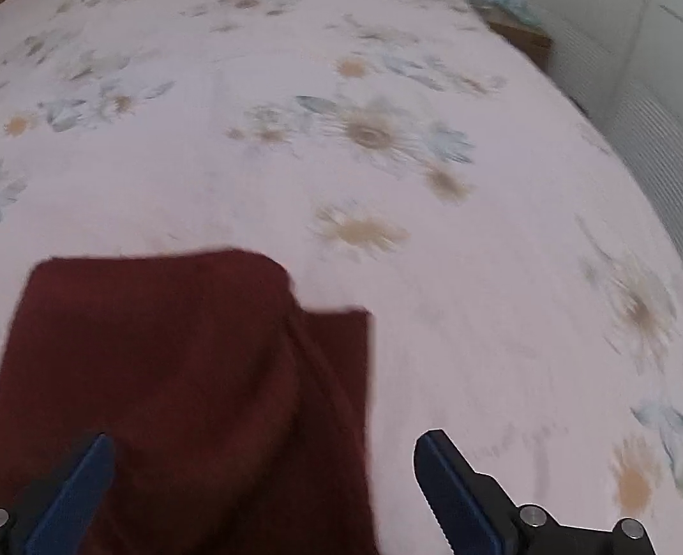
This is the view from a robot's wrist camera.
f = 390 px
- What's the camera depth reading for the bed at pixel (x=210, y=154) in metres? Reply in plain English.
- The depth at the bed at pixel (x=210, y=154) is 0.408 m.
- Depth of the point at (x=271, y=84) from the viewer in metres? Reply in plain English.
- In this image, the depth of the point at (x=271, y=84) is roughly 0.506 m.
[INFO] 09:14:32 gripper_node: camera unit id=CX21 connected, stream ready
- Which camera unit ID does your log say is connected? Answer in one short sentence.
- The connected camera unit's ID is CX21.
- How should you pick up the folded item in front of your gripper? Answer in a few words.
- Pinch a fold and lift gently
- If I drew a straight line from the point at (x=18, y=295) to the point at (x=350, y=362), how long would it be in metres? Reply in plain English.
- Between the point at (x=18, y=295) and the point at (x=350, y=362), the distance is 0.319 m.
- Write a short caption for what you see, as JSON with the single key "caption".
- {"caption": "A folded dark red cloth on a pale floral sheet"}
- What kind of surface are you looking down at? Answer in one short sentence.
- It looks like a bed covered with a pale, flower-patterned sheet.
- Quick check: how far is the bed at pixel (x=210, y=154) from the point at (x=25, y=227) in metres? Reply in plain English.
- The bed at pixel (x=210, y=154) and the point at (x=25, y=227) are 0.229 m apart.
